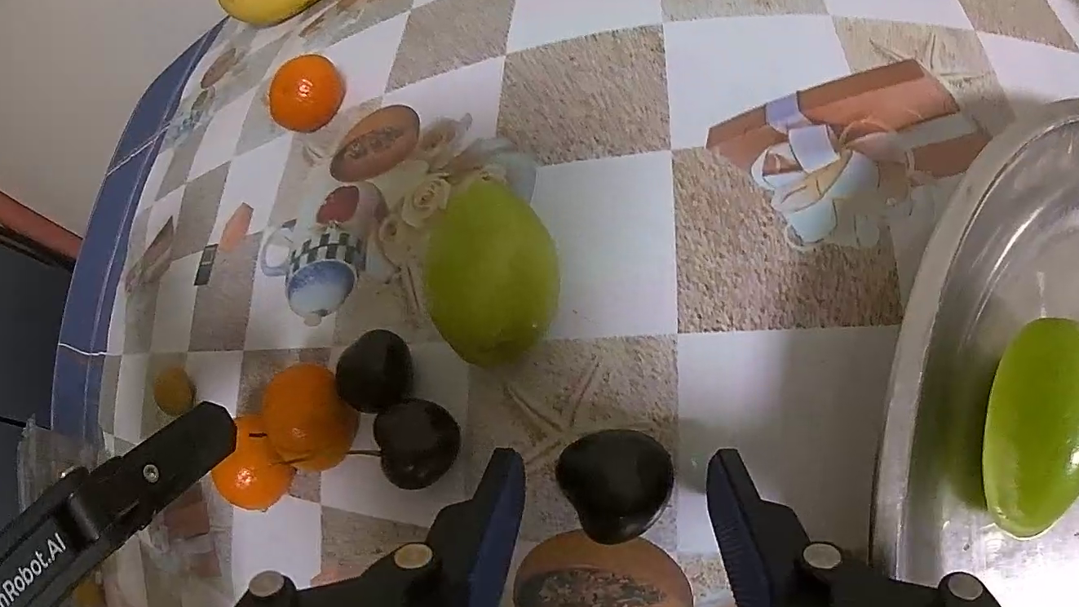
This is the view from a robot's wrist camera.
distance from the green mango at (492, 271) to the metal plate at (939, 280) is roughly 108 millimetres
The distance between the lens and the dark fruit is 115 millimetres.
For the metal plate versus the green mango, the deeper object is the green mango.
